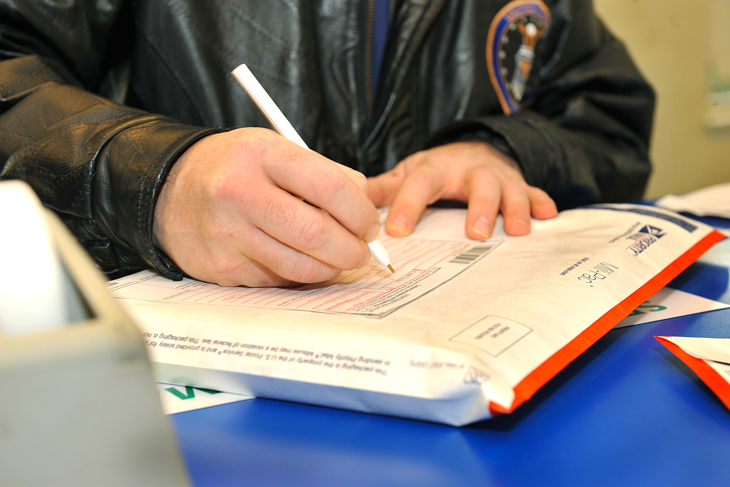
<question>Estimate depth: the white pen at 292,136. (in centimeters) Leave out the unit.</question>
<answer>34.9</answer>
